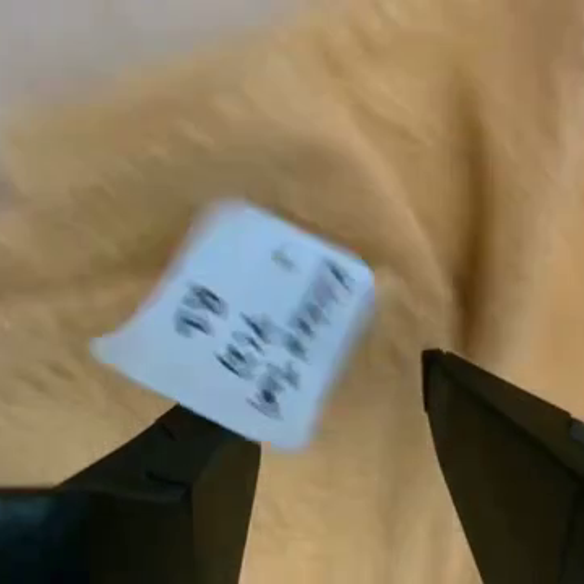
* **L/R of the towel at (547, 151) w.r.t. gripper:** right
* **the towel at (547, 151) range from camera:** 0.120 metres
